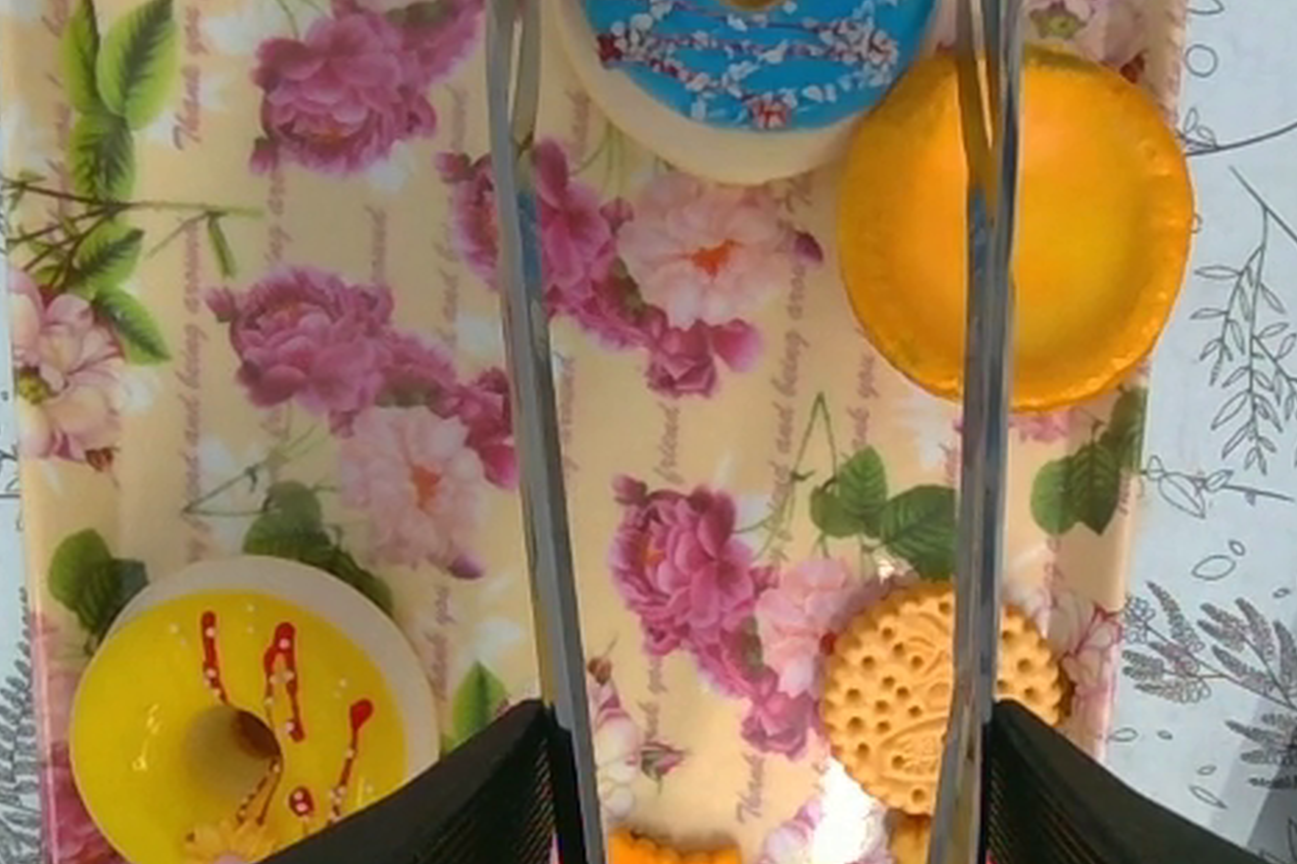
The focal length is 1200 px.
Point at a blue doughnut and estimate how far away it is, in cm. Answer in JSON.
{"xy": [773, 70], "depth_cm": 19.6}
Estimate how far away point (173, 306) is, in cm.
23.3
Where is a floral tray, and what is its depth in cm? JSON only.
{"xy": [243, 20], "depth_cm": 22.2}
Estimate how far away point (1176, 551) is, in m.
0.248
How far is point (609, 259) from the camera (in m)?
0.230
